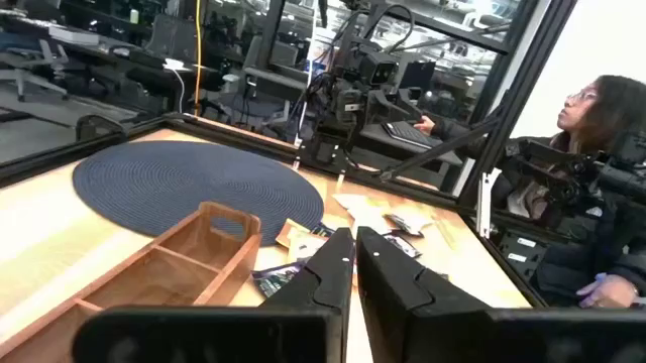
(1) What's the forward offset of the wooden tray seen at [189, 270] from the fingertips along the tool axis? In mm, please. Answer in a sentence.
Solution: The wooden tray is 147 mm ahead.
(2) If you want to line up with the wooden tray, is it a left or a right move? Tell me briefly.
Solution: From what I can see, left.
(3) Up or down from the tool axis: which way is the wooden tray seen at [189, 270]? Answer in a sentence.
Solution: Shift down.
